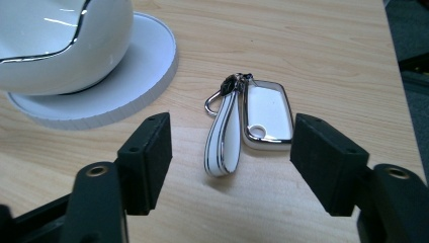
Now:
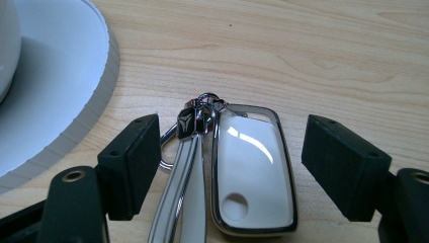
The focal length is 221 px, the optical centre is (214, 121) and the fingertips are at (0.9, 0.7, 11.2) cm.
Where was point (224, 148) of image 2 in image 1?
[250, 102]
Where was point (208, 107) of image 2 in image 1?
[241, 79]
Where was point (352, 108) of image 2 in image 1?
[332, 90]
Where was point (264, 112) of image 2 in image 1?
[275, 86]
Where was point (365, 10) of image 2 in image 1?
[342, 36]
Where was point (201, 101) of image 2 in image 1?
[237, 76]
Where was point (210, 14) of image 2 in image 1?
[238, 34]
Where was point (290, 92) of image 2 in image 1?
[291, 79]
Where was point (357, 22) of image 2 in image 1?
[336, 42]
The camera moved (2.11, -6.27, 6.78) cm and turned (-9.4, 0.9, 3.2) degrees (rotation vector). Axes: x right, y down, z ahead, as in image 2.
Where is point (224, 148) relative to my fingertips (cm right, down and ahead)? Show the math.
Match in image 1: (250, 102)
Lens distortion: small
With the camera's turn undone = (250, 102) rotated by (9.4, -0.9, -3.2) degrees = (245, 63)
Shift in y = 63 − 148 = -85 px
Pixels from centre = 63 − 121 = -58 px
Depth = (focal length × move down − pixels from centre × move ahead) ÷ shift = (221 × (-6.27) − (-58) × 6.78) ÷ (-85) = (-1385.67 − (-393.24)) ÷ (-85) = -992.43 ÷ (-85) = 11.7 cm
Right of the camera = (x − centre x) × depth ÷ focal length = (224 − 214) × 11.7 ÷ 221 = 0.5 cm
Down from the camera = (y − centre y) × depth ÷ focal length = (148 − 121) × 11.7 ÷ 221 = 1.4 cm
Offset = (right, down, depth) − fingertips = (0.5, 1.4, 11.7) − (0.9, 0.7, 11.2) = (-0.4, 0.7, 0.5) cm
Between the fingers? yes
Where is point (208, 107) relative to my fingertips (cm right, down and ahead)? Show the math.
Match in image 1: (241, 79)
Lens distortion: small
With the camera's turn undone = (241, 79) rotated by (9.4, -0.9, -3.2) degrees = (235, 39)
Shift in y = 39 − 107 = -68 px
Pixels from centre = 39 − 121 = -82 px
Depth = (focal length × move down − pixels from centre × move ahead) ÷ shift = (221 × (-6.27) − (-82) × 6.78) ÷ (-68) = (-1385.67 − (-555.96)) ÷ (-68) = -829.71 ÷ (-68) = 12.2 cm
Right of the camera = (x − centre x) × depth ÷ focal length = (208 − 214) × 12.2 ÷ 221 = -0.3 cm
Down from the camera = (y − centre y) × depth ÷ focal length = (107 − 121) × 12.2 ÷ 221 = -0.8 cm
Offset = (right, down, depth) − fingertips = (-0.3, -0.8, 12.2) − (0.9, 0.7, 11.2) = (-1.2, -1.5, 1.0) cm
Between the fingers? maybe
